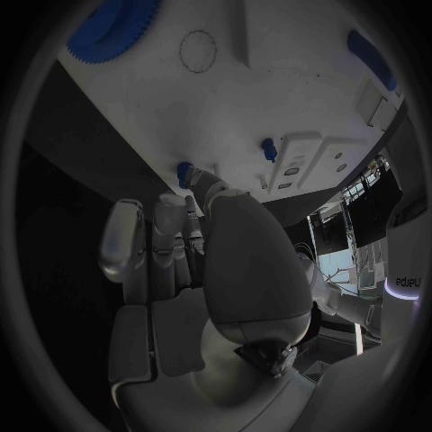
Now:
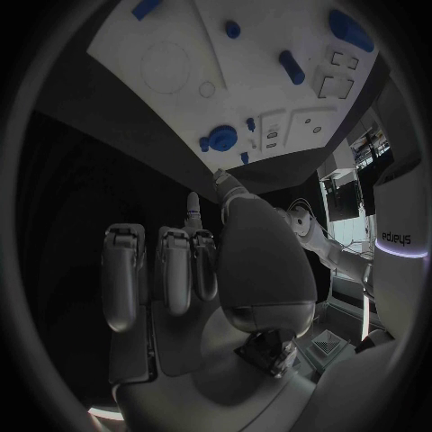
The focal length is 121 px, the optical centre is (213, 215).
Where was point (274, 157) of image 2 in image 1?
[279, 200]
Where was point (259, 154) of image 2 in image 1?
[266, 195]
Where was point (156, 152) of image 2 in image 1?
[110, 179]
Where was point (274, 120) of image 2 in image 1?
[302, 148]
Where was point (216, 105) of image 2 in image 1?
[215, 97]
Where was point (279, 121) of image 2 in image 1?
[307, 152]
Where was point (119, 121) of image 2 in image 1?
[50, 121]
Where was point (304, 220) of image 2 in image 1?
[309, 270]
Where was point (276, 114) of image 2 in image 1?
[309, 140]
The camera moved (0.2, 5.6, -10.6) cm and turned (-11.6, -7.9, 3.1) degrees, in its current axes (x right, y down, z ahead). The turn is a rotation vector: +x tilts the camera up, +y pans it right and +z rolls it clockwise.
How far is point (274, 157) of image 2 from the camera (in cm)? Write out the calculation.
In image 1: (279, 200)
Lens distortion: too large to triangulate
Estimated depth ≈ 33.9 cm
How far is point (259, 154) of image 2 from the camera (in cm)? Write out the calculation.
In image 1: (266, 195)
Lens distortion: too large to triangulate
Estimated depth ≈ 31.6 cm
